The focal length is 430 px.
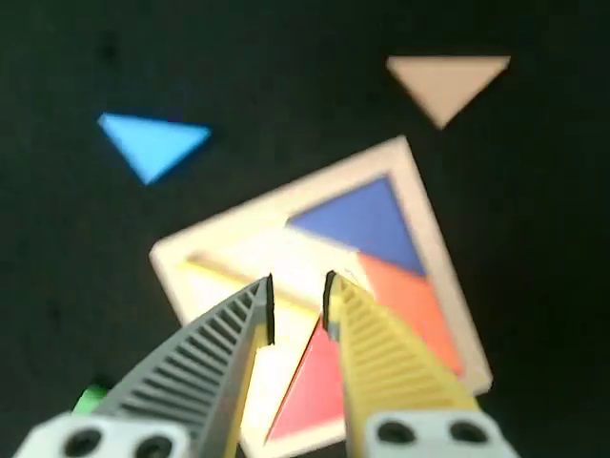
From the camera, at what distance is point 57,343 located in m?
0.213

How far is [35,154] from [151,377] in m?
0.148

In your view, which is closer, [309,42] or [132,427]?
[132,427]

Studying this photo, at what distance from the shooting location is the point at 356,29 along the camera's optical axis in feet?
0.568

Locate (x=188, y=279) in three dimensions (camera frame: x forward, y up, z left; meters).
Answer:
(0.199, -0.025, 0.049)

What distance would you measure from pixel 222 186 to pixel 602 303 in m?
0.176

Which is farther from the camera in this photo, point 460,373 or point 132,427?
point 460,373

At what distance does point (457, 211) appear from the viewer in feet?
0.612

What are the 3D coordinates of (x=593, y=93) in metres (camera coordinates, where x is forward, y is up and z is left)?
(0.173, 0.052, -0.119)

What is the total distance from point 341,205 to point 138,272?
3.89 inches

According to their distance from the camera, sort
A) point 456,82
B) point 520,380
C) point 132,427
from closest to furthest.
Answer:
1. point 132,427
2. point 456,82
3. point 520,380

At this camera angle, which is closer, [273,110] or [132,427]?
[132,427]

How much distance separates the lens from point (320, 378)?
206 mm

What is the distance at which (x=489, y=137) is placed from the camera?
7.05 inches

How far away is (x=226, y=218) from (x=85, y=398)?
0.117 metres

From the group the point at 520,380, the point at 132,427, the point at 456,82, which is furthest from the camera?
the point at 520,380

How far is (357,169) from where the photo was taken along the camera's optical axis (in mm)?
183

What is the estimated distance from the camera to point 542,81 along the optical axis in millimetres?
173

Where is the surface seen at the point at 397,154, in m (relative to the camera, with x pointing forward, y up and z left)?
(0.181, 0.029, -0.043)

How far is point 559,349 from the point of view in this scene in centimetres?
19.8

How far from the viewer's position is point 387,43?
17.4cm

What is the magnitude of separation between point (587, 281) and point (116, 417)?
0.196m

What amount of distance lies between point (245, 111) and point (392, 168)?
0.066 metres
